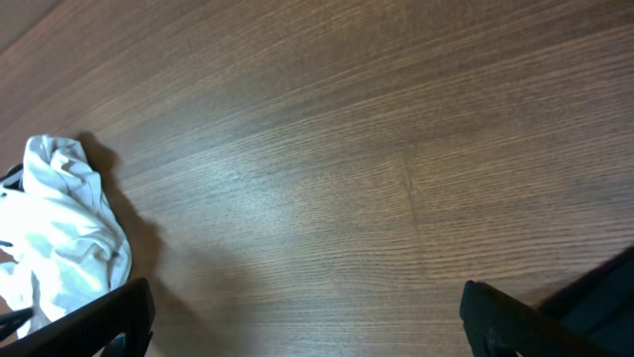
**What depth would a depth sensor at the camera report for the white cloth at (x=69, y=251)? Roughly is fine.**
322 mm

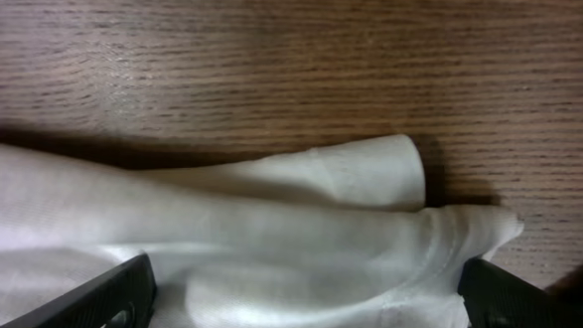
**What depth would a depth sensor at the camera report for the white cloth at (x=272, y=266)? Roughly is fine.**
93 mm

